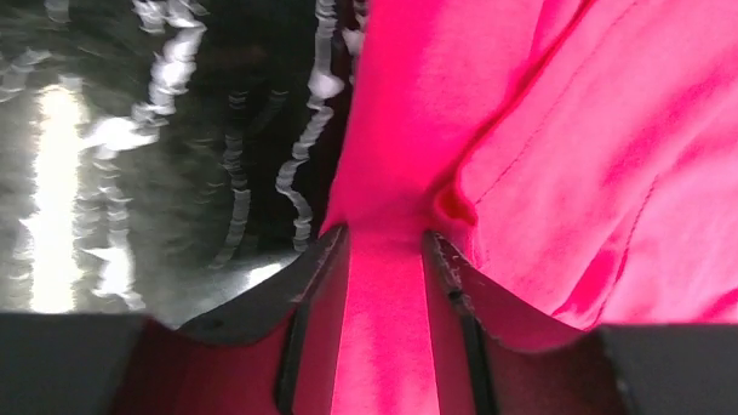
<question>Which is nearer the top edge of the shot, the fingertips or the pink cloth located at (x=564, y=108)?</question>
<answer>the pink cloth located at (x=564, y=108)</answer>
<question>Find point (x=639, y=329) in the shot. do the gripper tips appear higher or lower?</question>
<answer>higher</answer>
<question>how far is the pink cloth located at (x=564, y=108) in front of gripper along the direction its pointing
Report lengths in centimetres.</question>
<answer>about 4.1 centimeters</answer>
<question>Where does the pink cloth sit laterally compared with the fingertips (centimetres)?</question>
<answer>6.2 centimeters right</answer>
